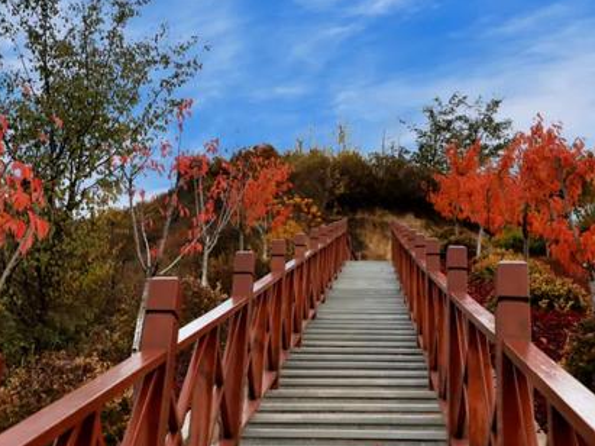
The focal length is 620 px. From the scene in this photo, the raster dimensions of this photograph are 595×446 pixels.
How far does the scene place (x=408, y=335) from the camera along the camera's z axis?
7.94 meters

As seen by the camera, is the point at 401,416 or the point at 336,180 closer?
the point at 401,416

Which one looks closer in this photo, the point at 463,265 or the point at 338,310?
the point at 463,265

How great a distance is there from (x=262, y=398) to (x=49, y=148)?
6512mm

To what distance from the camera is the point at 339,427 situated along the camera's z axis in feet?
16.4

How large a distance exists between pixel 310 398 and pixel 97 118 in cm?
666

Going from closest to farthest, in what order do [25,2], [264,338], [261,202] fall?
[264,338] < [25,2] < [261,202]

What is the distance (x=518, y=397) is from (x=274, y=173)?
15754mm

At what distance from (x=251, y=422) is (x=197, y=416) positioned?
1521mm

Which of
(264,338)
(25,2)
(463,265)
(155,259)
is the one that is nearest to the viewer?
(463,265)

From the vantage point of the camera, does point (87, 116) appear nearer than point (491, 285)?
Yes

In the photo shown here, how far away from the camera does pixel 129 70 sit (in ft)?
36.4

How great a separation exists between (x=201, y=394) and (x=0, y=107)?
8129mm

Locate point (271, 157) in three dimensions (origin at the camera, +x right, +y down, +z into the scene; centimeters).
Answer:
(-99, -255, 2407)

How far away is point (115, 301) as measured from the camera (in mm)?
12349

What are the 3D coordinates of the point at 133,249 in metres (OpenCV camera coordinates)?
(-5.08, 0.83, 19.87)

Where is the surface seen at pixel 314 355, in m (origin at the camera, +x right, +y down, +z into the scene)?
(0.21, 1.51, 7.14)

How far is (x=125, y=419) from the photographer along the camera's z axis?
6.04 m

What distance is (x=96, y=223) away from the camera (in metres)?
11.0

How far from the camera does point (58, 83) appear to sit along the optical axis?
10.3 metres

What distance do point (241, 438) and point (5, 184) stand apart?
3.87 metres

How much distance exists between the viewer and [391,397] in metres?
5.73

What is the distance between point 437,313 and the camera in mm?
5625
